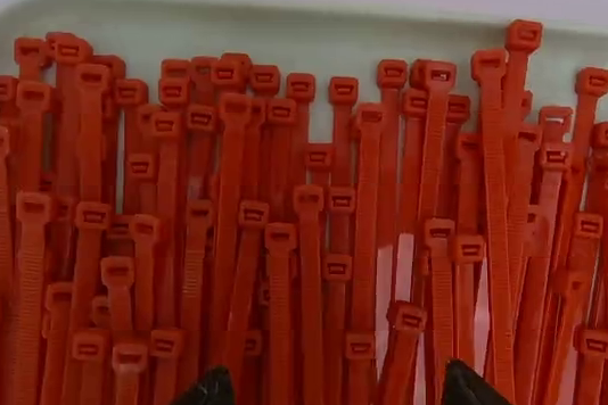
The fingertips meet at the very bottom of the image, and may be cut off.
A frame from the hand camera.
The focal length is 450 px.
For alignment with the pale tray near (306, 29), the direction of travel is left.
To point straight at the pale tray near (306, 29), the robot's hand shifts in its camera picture up.
